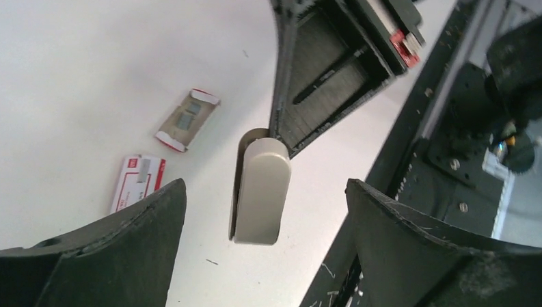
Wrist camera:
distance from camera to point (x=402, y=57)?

15.3 cm.

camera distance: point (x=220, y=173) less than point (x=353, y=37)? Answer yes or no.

No.

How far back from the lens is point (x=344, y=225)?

32.8 cm.

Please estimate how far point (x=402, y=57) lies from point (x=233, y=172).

22.0 cm.

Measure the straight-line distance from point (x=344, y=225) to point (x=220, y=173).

15.0 cm.

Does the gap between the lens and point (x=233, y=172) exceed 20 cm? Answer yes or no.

Yes.

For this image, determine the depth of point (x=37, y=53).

35.0 cm.

